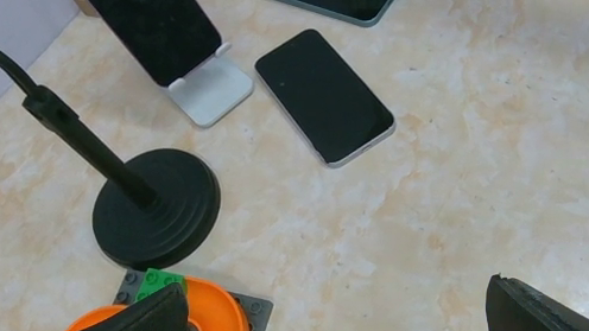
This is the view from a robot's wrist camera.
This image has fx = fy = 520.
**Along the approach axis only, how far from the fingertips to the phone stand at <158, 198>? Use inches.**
8.4

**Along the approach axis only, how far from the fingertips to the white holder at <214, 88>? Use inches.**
13.0

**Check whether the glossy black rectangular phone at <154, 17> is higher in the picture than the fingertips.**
yes

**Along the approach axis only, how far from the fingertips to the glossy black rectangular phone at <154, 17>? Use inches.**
12.6

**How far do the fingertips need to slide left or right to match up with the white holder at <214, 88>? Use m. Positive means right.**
-0.123

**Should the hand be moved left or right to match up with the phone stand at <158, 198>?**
left

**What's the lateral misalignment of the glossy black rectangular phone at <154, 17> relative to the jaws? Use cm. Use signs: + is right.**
-15.6

